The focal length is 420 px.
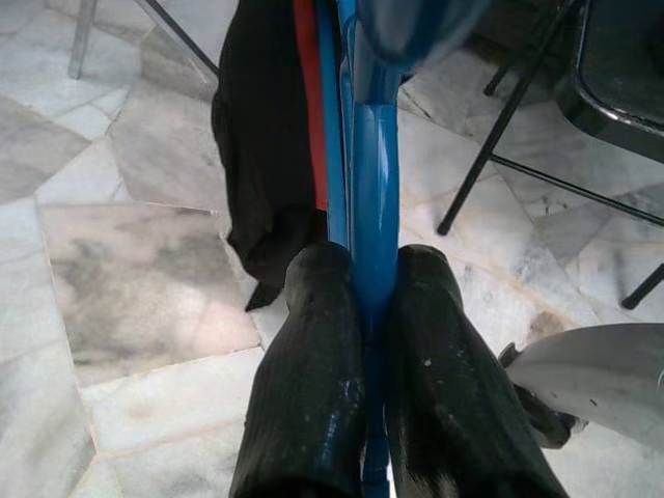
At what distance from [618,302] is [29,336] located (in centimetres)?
110.9

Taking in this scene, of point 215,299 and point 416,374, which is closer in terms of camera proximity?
point 416,374

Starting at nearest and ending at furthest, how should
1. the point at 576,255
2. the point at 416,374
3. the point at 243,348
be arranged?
the point at 416,374 < the point at 243,348 < the point at 576,255

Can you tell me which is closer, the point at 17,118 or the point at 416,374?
the point at 416,374

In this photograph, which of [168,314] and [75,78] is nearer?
[168,314]

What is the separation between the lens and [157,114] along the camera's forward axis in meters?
0.894

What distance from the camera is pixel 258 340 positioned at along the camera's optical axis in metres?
0.751

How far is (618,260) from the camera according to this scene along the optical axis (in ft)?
2.862

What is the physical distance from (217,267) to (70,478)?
398 mm

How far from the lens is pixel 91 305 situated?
73.3cm

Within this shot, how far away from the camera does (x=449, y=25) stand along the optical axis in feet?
0.217

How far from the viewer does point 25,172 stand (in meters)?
0.816

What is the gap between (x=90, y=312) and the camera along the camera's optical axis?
729mm

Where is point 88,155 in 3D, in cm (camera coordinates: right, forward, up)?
(-49.7, 84.3, 20.0)

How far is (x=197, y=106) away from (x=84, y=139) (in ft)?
0.791

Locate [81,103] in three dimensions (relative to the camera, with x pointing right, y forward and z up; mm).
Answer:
(-539, 885, 322)

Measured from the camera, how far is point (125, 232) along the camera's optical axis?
791 mm

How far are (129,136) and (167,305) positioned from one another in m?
0.383

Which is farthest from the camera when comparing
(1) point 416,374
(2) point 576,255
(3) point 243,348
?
(2) point 576,255

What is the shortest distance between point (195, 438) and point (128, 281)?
0.993 ft

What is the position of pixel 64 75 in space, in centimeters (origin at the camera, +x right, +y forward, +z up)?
(-58.9, 90.8, 39.2)

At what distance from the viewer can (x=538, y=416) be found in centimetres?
38.5

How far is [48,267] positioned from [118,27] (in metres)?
0.597
